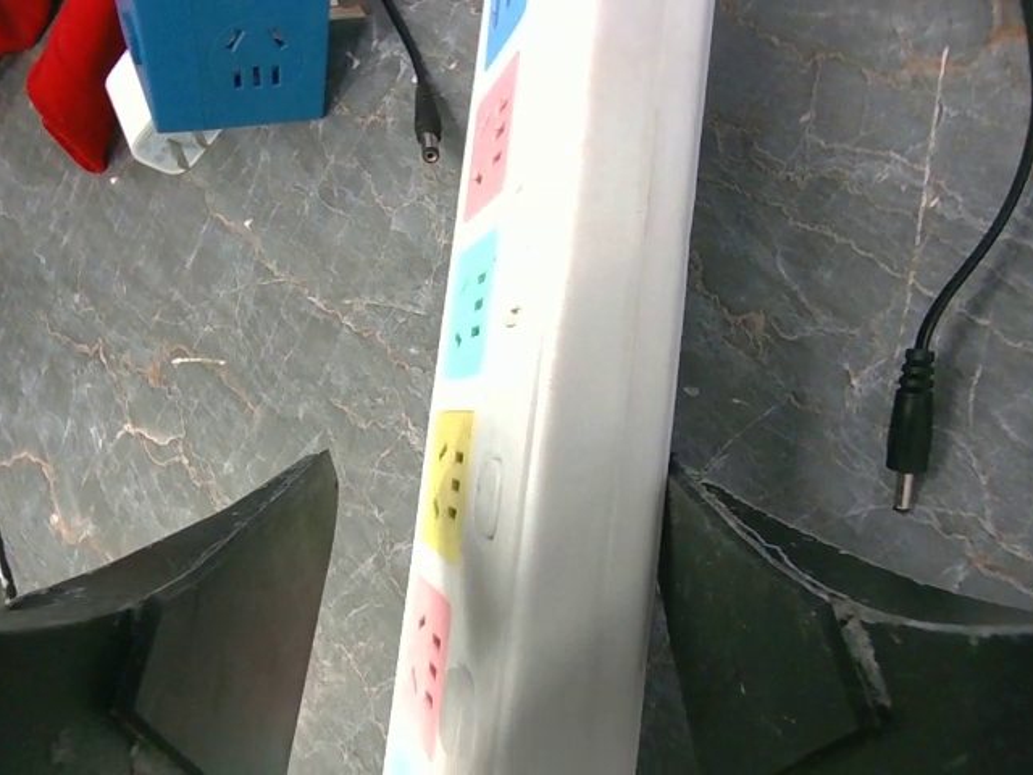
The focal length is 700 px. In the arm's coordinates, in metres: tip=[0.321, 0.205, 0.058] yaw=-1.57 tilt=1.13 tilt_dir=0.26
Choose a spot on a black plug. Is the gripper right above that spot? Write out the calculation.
Black plug: pixel (911, 412)
Spot straight below the gripper: (489, 468)
Gap right in the image ≈ 0.081 m
Gap up in the image ≈ 0.011 m
Image right, in the arm's axes = (cos(yaw), sin(yaw)) = (cos(-1.57), sin(-1.57)) = (0.001, -1.000)
Image up, in the arm's axes = (-sin(yaw), cos(yaw)) = (1.000, 0.001)
Move = gap right * image right + gap up * image up = 0.081 * (0.001, -1.000) + 0.011 * (1.000, 0.001) = (0.011, -0.081) m
New position = tip + move = (0.321, 0.205) + (0.011, -0.081) = (0.332, 0.124) m
Distance to move = sqrt(0.011^2 + (-0.081)^2) = 0.082 m
Lined up (within 0.02 m)? 0.082 >= 0.02, so no
